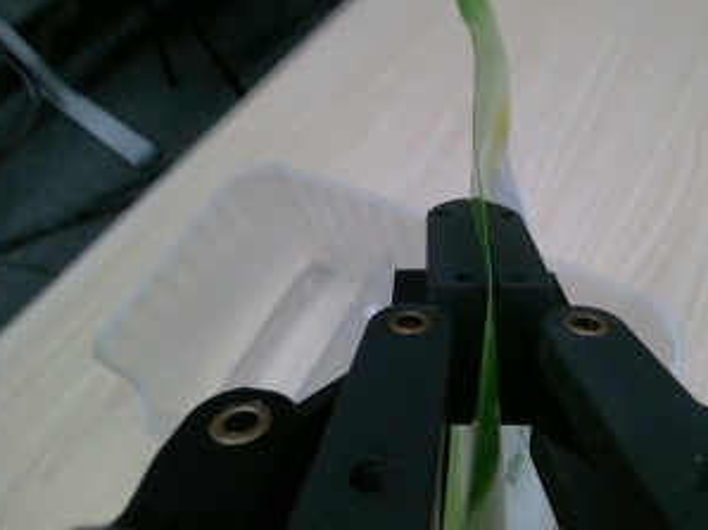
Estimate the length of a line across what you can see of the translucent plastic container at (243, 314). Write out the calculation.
Real size: about 16.6 cm
Edges: (155, 430), (356, 189)
Size in pixels = sqrt((356 - 155)^2 + (430 - 189)^2) = 314 px
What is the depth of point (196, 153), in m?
0.42
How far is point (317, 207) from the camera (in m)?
0.29
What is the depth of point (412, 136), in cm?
39.5
